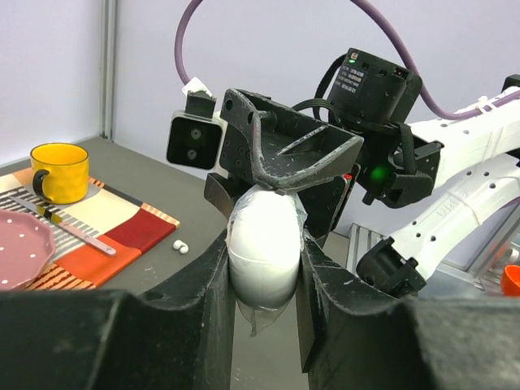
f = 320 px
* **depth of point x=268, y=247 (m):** 0.106
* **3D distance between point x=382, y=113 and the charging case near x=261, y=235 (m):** 0.189
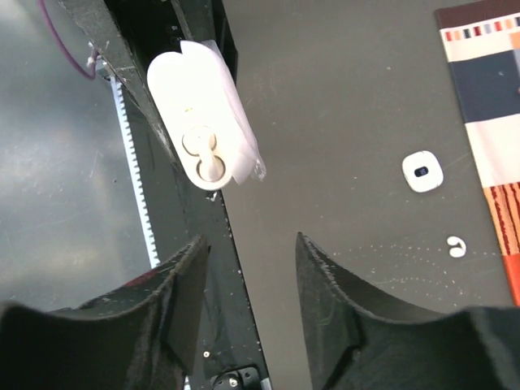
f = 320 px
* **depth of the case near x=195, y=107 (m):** 0.146
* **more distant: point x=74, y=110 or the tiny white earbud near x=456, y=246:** point x=74, y=110
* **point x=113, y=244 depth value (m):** 0.482
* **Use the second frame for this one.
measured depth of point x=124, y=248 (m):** 0.480
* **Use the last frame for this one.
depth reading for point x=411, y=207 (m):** 0.441
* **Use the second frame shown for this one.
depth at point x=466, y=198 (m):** 0.434
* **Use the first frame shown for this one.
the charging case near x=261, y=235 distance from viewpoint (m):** 0.108
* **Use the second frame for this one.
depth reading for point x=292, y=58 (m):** 0.481
